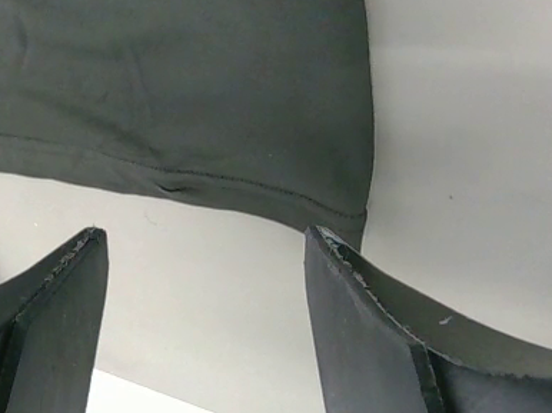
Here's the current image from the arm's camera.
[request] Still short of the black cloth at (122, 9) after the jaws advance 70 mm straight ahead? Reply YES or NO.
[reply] YES
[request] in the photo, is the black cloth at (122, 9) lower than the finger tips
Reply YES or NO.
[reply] NO
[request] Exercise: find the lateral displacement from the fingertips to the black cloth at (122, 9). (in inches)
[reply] 1.3 in left
